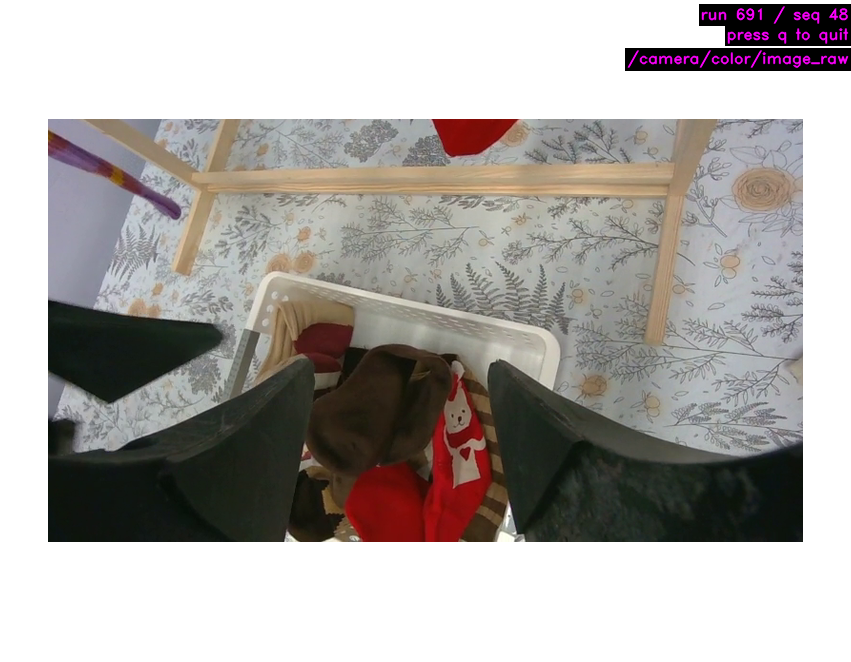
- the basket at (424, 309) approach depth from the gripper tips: 0.142 m.
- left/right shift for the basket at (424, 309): 0.018 m right.
